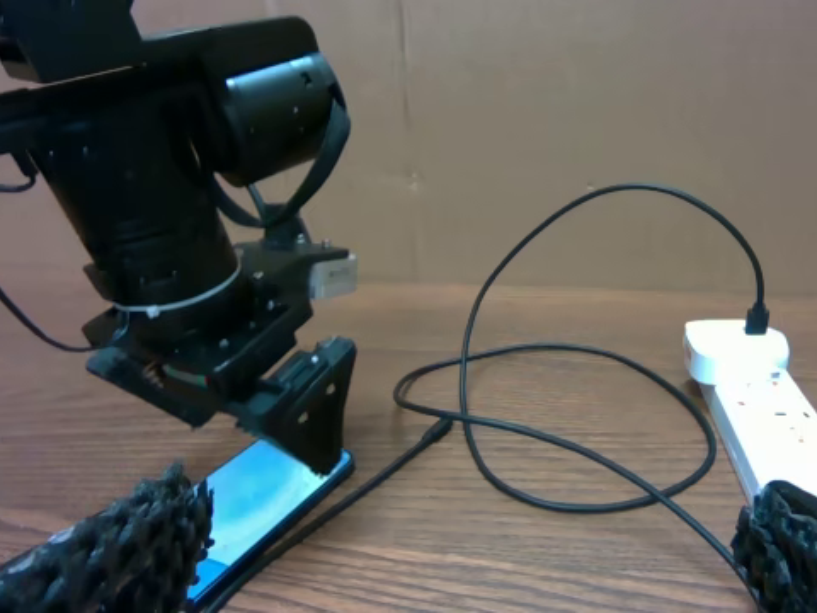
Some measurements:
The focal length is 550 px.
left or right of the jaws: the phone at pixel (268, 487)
Left
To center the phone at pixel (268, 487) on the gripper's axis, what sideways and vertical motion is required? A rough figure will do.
Left by 14cm, down by 17cm
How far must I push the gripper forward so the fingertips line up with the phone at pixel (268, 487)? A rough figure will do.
19cm
